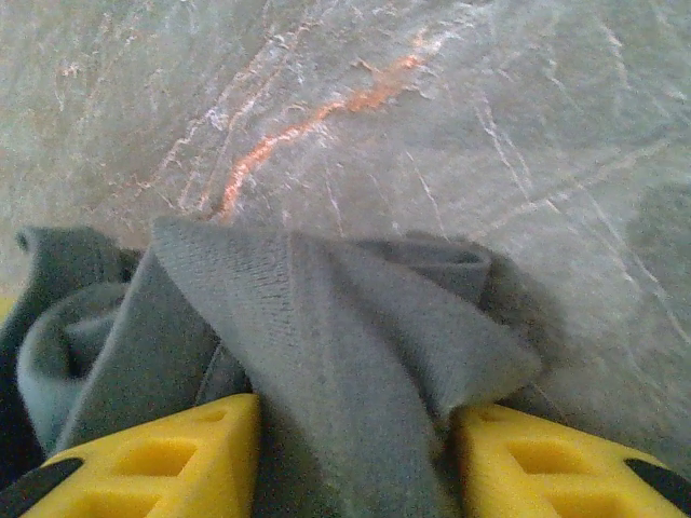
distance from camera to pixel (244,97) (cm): 13.8
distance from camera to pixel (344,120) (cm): 11.2
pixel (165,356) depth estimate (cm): 8.8
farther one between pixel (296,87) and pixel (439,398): pixel (296,87)
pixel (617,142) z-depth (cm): 7.4
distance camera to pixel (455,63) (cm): 9.3
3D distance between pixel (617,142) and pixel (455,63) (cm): 3.8
